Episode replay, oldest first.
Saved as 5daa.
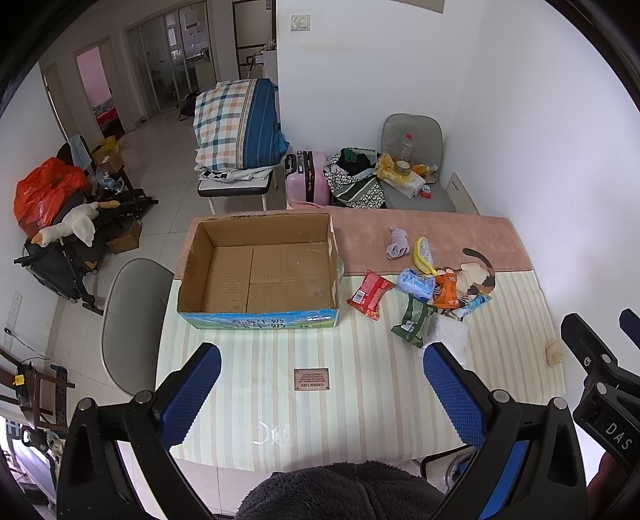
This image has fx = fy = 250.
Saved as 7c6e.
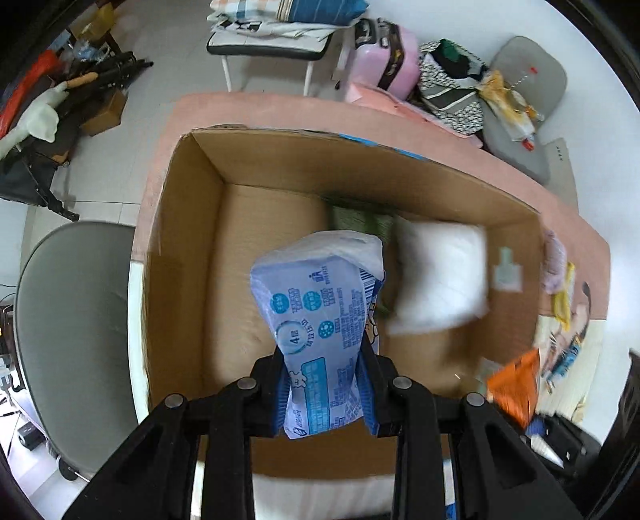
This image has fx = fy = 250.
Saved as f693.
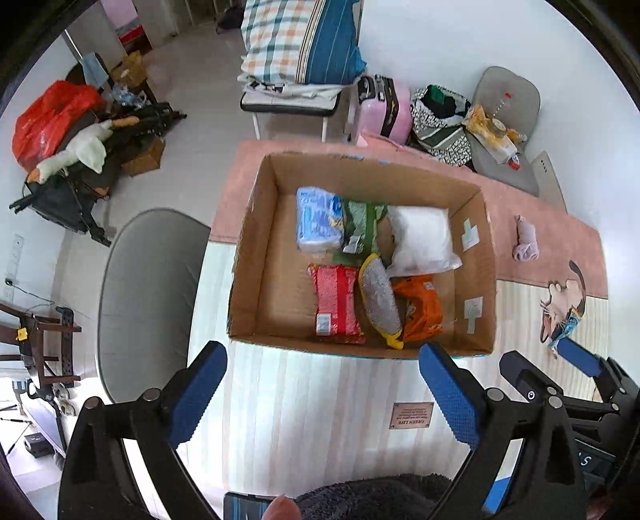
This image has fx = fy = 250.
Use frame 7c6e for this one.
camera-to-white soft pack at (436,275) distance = 0.210 metres
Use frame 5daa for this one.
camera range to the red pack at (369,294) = 0.578 metres
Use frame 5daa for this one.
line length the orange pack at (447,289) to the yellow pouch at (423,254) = 0.123 metres
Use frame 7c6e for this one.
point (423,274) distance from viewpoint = 0.215 metres
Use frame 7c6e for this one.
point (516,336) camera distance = 0.199 metres
